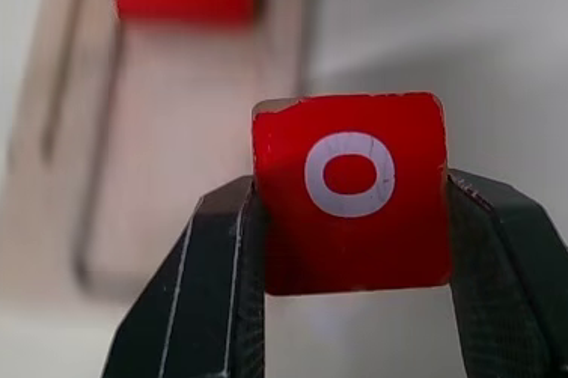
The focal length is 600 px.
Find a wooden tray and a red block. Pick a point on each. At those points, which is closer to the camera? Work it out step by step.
Wooden tray: at (131, 121), depth: about 15.5 cm
Red block: at (350, 166), depth: about 9.5 cm
Depths: 9.5 < 15.5
Closer to the camera: red block
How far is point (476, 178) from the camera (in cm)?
9.5
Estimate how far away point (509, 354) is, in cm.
6.8
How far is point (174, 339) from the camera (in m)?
0.063
